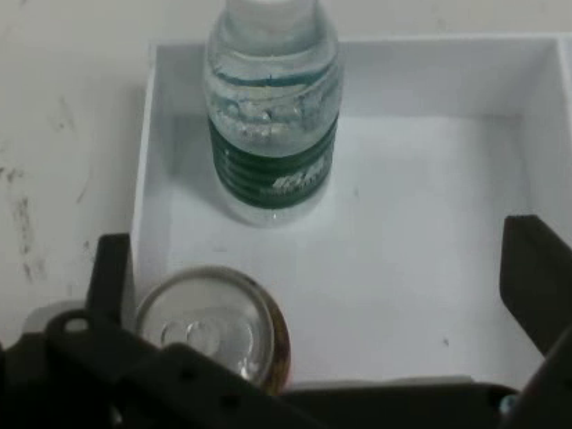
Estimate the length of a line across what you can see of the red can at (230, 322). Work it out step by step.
Actual size: about 5.4 cm
Opposite edges: (152, 290), (288, 346)
Size in pixels = sqrt((288 - 152)^2 + (346 - 290)^2) = 147 px
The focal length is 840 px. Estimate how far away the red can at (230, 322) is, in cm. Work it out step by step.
Depth = focal length * actual size / size in pixels = 840 * 5.4 / 147 = 30.9 cm
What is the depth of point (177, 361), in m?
0.116
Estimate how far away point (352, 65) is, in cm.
41.7
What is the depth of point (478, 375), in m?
0.397
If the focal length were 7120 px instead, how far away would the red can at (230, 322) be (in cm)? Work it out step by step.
Depth = focal length * actual size / size in pixels = 7120 * 5.4 / 147 = 261.6 cm
